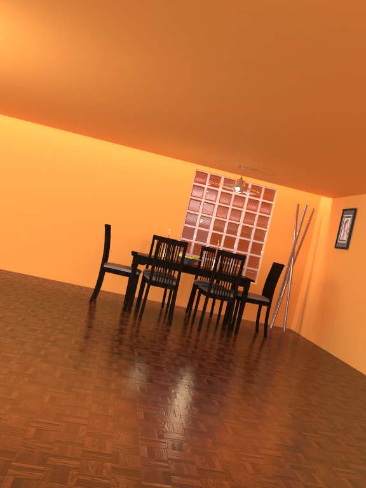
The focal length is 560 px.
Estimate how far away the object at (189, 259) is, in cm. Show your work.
Opposite edges: (175, 257), (200, 262)
Physical size ≈ 27.6 cm
Apparent size = √((200 − 175)² + (262 − 257)²) = 25 px
Depth = focal length × physical size ÷ apparent size = 560 × 27.6 ÷ 25 = 618.2 cm
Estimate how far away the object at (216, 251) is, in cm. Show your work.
Opposite edges: (218, 240), (212, 269)
Physical size ≈ 31.8 cm
Apparent size = √((218 − 212)² + (269 − 240)²) = 30 px
Depth = focal length × physical size ÷ apparent size = 560 × 31.8 ÷ 30 = 593.6 cm
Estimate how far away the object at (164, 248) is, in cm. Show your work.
Opposite edges: (169, 228), (163, 258)
Physical size ≈ 31.4 cm
Apparent size = √((169 − 163)² + (258 − 228)²) = 31 px
Depth = focal length × physical size ÷ apparent size = 560 × 31.4 ÷ 31 = 567.2 cm
